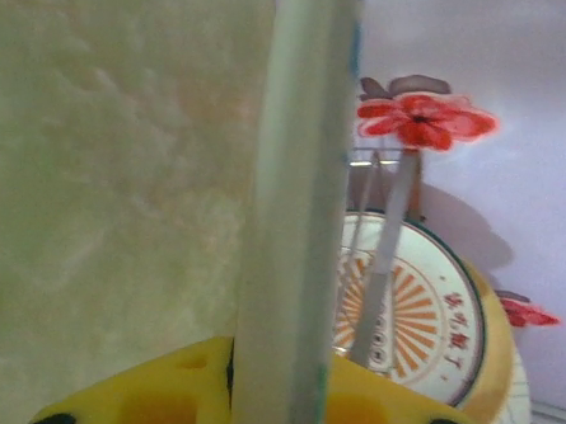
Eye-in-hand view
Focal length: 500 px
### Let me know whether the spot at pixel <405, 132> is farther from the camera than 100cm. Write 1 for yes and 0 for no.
0

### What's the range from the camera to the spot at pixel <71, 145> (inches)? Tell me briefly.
Measured from the camera, the spot at pixel <71, 145> is 8.1in away.

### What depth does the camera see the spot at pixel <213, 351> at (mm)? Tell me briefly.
The range from the camera to the spot at pixel <213, 351> is 85mm.

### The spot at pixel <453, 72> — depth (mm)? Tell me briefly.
From the viewpoint of this photo, the spot at pixel <453, 72> is 388mm away.

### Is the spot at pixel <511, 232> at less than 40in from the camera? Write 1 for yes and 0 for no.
1

